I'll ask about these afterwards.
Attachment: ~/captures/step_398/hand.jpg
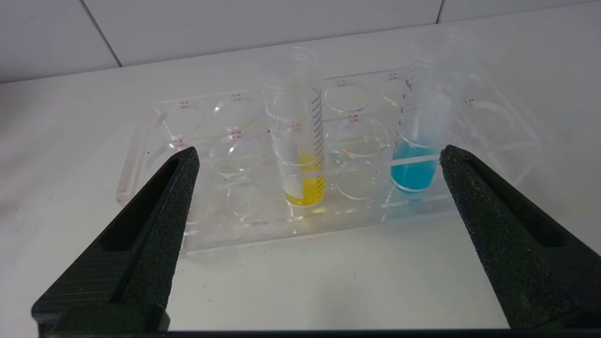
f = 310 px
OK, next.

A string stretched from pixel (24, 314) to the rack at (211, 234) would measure 13.3 centimeters.
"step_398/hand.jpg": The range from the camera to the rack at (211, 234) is 23.2 centimeters.
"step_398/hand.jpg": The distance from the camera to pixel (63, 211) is 25.5 centimeters.
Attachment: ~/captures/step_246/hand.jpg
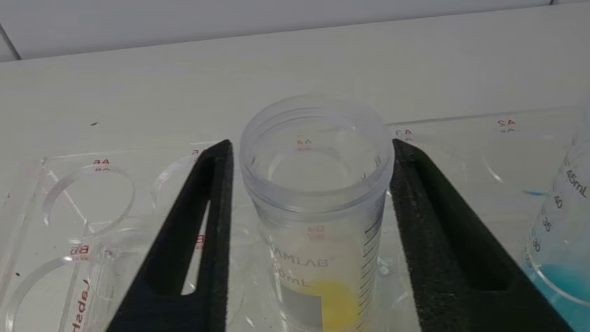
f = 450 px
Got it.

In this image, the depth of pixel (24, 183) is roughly 25.7 centimeters.
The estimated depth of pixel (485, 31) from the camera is 33.0 centimeters.
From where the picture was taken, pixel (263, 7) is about 32.7 centimeters away.
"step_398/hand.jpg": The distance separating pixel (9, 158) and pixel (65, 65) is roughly 13.8 centimeters.
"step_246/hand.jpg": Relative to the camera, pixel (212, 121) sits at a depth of 28.3 centimeters.
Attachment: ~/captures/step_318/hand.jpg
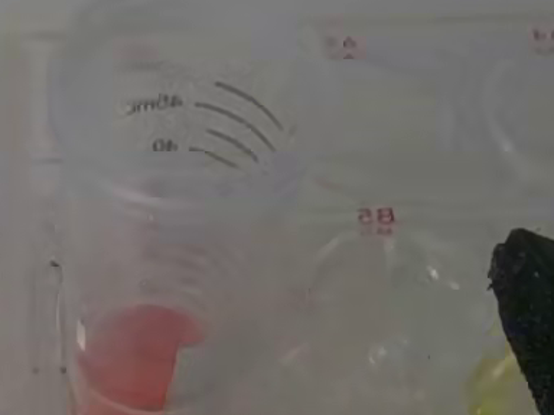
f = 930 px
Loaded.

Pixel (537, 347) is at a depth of 12.1 centimeters.
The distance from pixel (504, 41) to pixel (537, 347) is 18.0 centimeters.
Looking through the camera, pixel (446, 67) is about 28.0 centimeters away.
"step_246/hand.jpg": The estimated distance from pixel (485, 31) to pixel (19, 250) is 32.9 centimeters.
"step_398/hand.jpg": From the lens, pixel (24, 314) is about 20.7 centimeters away.
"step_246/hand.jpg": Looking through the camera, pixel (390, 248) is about 21.6 centimeters away.
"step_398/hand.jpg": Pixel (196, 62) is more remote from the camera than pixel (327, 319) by 17.5 centimeters.
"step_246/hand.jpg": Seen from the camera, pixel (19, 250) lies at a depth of 22.9 centimeters.
